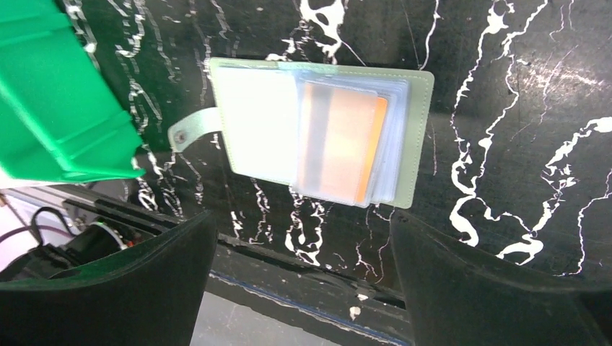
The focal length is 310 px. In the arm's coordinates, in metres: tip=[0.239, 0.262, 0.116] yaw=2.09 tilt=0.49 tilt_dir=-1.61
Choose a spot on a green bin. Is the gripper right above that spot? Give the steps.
Green bin: at (68, 136)
Going straight down, the gripper lands at: (346, 134)
Error right in the image ≈ -0.217 m
Error up in the image ≈ -0.020 m
Image right, in the arm's axes = (cos(yaw), sin(yaw)) = (cos(2.09), sin(2.09)) = (-0.496, 0.868)
Image up, in the arm's axes = (-sin(yaw), cos(yaw)) = (-0.868, -0.496)
Move = error right × image right + error up × image up = -0.217 × (-0.496, 0.868) + (-0.020) × (-0.868, -0.496) = (0.125, -0.178) m
New position = tip + move = (0.239, 0.262) + (0.125, -0.178) = (0.364, 0.084) m
Distance to move = √(0.125² + (-0.178)²) = 0.218 m
Lined up (within 0.02 m)? 0.218 ≥ 0.02, so no
